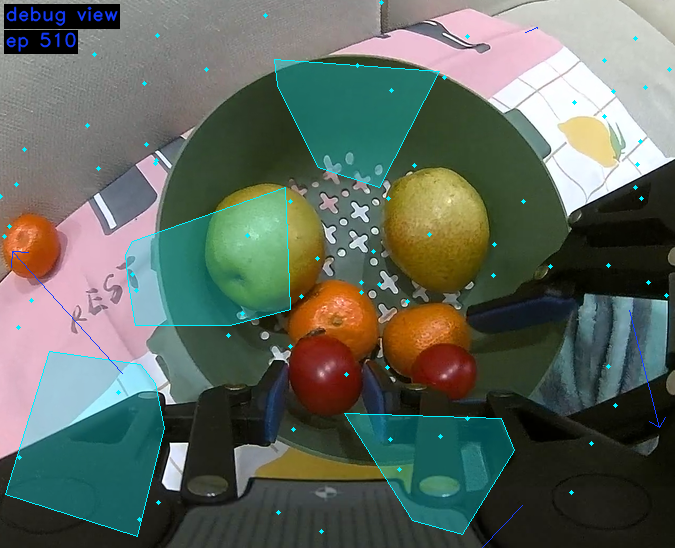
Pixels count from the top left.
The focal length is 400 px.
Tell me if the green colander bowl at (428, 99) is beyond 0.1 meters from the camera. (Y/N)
Y.
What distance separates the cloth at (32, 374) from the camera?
About 0.188 meters.
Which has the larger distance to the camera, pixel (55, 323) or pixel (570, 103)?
Pixel (570, 103).
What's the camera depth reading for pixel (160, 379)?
About 0.191 meters.
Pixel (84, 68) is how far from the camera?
About 0.185 meters.
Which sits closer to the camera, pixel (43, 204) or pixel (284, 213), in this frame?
Pixel (284, 213).
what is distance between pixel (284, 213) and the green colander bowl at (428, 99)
About 0.107 meters.
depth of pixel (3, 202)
About 0.191 meters.
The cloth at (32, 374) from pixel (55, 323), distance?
About 0.037 meters.
